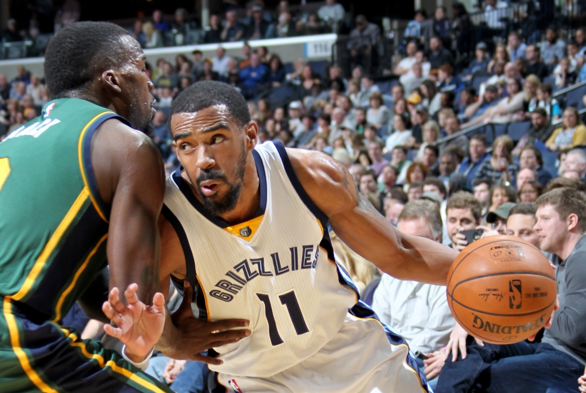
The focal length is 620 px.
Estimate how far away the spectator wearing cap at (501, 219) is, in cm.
473.4
